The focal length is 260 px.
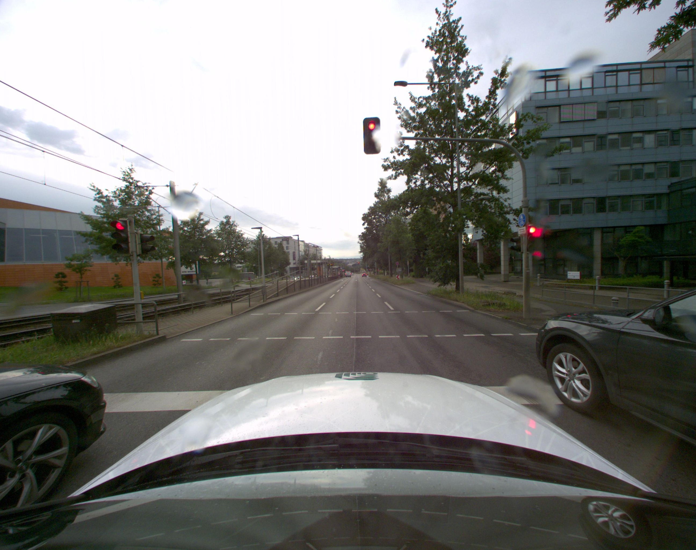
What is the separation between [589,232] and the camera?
96.9ft

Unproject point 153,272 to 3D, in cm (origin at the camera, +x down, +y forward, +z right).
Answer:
(-10, 4630, -3537)

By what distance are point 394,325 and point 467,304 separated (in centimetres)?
533

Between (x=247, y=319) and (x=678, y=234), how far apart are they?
148 feet

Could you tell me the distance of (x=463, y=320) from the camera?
27.5ft

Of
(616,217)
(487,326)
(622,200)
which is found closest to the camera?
(487,326)

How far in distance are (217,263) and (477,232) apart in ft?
160

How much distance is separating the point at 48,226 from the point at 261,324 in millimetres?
48815

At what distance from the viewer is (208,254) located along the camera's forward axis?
40.5 metres

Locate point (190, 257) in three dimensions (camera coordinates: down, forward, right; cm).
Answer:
(-241, 3977, -2477)

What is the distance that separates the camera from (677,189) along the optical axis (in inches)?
1086

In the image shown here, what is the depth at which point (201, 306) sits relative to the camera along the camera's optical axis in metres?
14.2

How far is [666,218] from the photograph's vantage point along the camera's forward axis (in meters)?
28.5

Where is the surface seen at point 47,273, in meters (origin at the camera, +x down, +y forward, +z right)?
(-0.02, 34.88, -40.93)

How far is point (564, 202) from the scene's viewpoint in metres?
29.0

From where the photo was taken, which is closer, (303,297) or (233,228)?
(303,297)

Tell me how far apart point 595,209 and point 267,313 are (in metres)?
36.5

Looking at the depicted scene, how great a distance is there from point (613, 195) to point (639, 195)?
3.18 meters

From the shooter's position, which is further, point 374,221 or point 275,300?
point 374,221

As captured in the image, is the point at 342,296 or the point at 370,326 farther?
the point at 342,296

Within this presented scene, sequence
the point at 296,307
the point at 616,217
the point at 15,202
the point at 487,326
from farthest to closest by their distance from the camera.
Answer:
the point at 15,202 → the point at 616,217 → the point at 296,307 → the point at 487,326

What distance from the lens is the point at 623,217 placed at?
1131 inches

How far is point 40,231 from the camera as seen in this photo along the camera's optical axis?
116 ft
